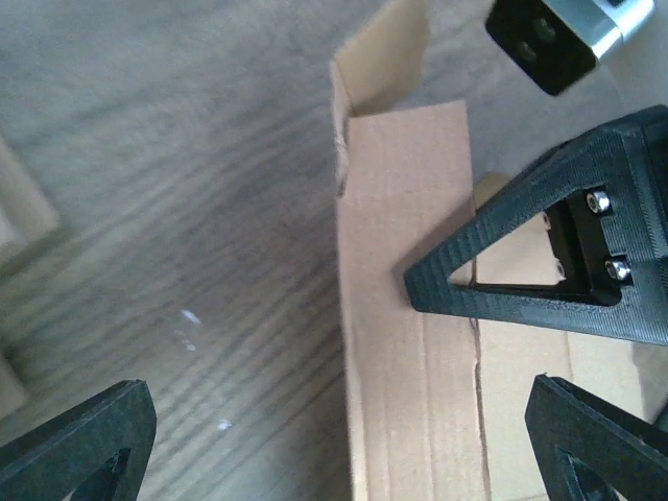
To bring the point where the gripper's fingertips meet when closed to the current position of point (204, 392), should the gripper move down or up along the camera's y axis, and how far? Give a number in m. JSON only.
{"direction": "down", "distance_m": 0.043}

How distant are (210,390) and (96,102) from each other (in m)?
0.194

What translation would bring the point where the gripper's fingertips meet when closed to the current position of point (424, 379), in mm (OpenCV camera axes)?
(29, 9, 46)

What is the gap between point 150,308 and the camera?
0.234 meters

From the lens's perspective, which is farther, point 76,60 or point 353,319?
point 76,60

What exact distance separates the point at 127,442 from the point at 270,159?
8.60 inches

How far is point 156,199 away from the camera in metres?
0.251

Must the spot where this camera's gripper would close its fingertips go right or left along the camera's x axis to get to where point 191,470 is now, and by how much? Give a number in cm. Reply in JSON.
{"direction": "left", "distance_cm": 7.9}

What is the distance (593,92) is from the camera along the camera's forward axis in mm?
371

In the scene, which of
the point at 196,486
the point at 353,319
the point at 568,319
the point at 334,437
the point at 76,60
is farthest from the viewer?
the point at 76,60

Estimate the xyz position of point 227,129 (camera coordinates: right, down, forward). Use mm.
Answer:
(-75, -83, 274)

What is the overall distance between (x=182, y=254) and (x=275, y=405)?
105 mm

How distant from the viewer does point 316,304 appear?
258 millimetres

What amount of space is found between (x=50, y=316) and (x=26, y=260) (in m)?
0.035

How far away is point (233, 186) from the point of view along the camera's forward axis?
265 millimetres

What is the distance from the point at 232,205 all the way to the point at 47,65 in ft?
0.481

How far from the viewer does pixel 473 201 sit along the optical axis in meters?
0.144

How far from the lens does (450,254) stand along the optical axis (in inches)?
5.32

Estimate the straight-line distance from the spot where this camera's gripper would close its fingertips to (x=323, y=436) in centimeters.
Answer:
16.0

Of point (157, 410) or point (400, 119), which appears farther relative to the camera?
point (157, 410)

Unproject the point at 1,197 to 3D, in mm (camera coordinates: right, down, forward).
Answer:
(-172, -29, 206)

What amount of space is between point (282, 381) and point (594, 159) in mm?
193

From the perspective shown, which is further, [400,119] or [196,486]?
[196,486]

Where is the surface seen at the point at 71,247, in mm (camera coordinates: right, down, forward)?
(-153, -4, 232)

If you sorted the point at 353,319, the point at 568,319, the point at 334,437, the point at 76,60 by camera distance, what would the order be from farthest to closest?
1. the point at 76,60
2. the point at 334,437
3. the point at 353,319
4. the point at 568,319

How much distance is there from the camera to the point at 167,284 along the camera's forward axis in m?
0.239

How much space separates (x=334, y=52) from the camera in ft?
1.026
